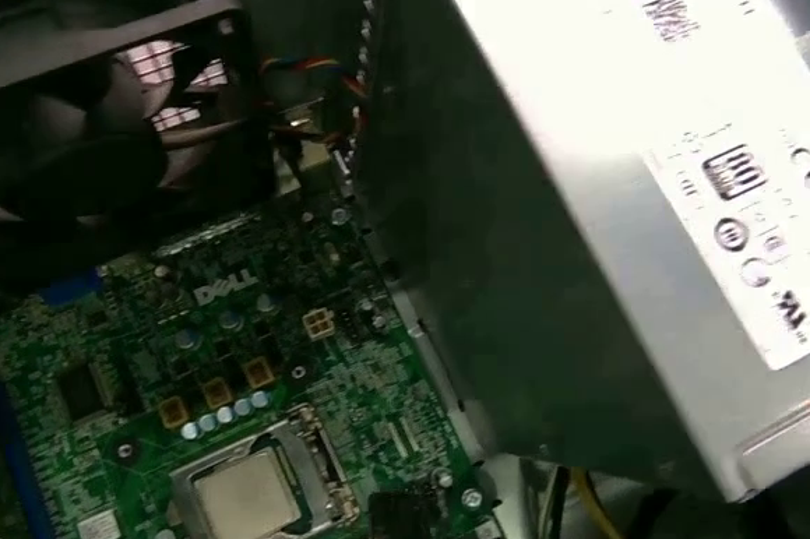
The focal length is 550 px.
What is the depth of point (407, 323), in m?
0.241
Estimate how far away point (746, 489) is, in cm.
9.1
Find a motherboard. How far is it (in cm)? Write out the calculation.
Position in the image: (210, 398)
Edge pixels: (36, 495), (423, 364)
Span in pixels = sqrt((423 - 36)^2 + (495 - 364)^2) = 409 px
Physical span: about 15.9 cm
Distance from the camera = focal length * physical span / span in pixels = 550 * 15.9 / 409 = 21.4 cm
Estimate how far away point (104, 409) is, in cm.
21.6
